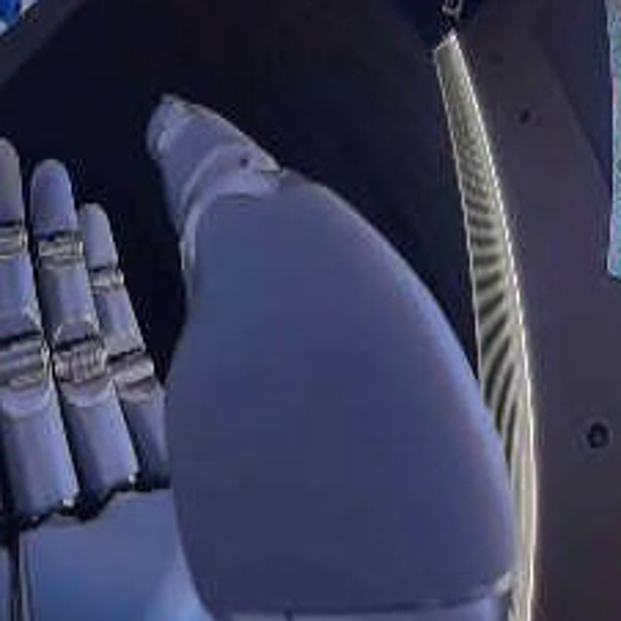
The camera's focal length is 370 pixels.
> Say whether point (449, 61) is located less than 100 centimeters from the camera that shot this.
no
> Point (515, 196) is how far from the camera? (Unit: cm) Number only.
212.7
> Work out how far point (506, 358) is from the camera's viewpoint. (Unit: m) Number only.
1.933
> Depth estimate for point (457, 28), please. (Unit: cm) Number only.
272.7
